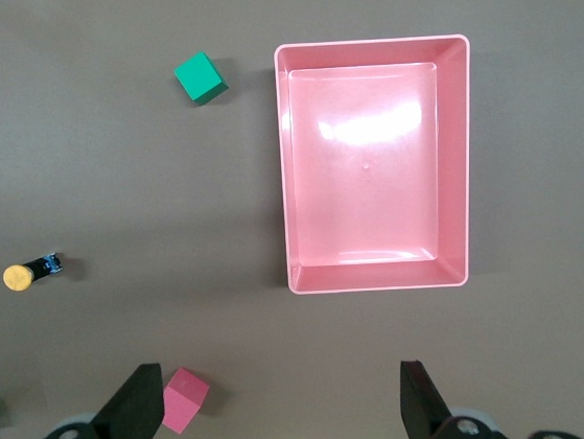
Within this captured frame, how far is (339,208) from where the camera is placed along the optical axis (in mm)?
623

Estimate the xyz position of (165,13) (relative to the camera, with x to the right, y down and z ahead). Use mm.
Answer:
(-182, -298, 589)

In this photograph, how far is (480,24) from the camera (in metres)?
0.567

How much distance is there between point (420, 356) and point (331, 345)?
14.7 centimetres

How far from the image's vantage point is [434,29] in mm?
572

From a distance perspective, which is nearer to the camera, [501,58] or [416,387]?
[416,387]

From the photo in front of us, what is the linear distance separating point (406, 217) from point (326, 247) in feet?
0.435

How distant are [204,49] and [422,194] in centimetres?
39.0

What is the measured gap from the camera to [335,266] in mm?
636

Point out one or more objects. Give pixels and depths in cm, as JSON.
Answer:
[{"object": "pink bin", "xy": [449, 166], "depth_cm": 56.4}]

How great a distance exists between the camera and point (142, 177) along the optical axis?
63.0 cm

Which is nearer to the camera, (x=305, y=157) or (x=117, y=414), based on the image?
(x=117, y=414)

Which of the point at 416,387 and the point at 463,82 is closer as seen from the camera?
the point at 416,387

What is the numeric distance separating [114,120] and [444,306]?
1.929 feet

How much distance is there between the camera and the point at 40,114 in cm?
62.2

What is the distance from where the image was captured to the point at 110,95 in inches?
24.10

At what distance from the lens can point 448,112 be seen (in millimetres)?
556

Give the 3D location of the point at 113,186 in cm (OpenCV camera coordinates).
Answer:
(-27.6, -5.1, 63.4)
